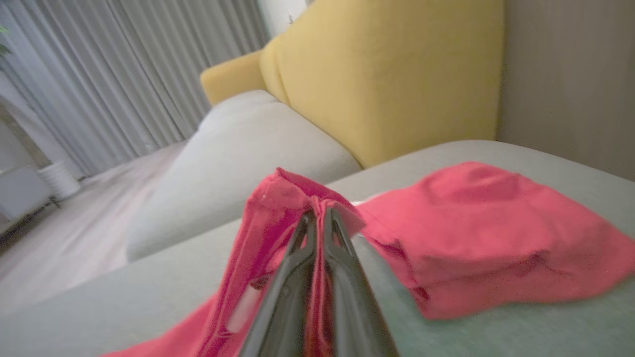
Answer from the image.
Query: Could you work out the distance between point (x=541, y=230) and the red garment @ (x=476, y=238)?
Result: ~4 cm
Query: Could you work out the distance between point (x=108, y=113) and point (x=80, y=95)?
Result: ~32 cm
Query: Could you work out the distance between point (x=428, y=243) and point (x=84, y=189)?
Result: ~344 cm
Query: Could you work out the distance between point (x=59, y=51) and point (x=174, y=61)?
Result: ~115 cm
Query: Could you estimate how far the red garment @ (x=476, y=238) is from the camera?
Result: I'd estimate 16 cm.
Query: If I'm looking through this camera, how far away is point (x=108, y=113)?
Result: I'd say 281 cm.
